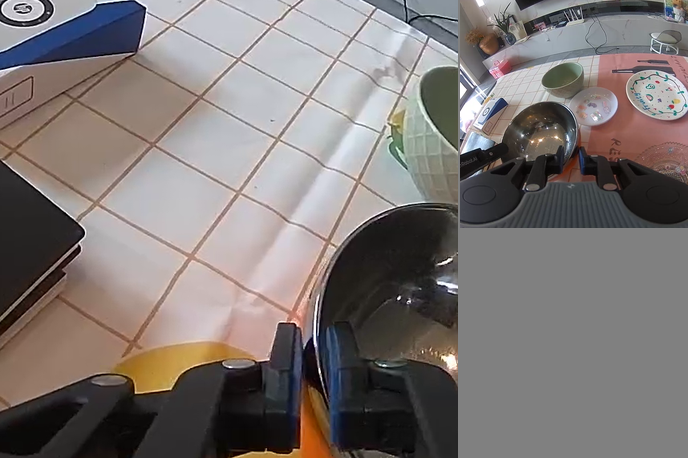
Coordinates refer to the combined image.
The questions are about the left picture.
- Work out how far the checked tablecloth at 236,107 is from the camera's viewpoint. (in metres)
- roughly 0.329 metres
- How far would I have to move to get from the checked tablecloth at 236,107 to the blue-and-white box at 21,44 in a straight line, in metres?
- roughly 0.124 metres
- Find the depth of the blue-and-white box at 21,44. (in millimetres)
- roughly 267 millimetres
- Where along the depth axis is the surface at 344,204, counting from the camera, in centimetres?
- roughly 30.3 centimetres
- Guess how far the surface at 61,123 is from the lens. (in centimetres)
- roughly 28.8 centimetres
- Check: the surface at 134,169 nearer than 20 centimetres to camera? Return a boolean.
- false
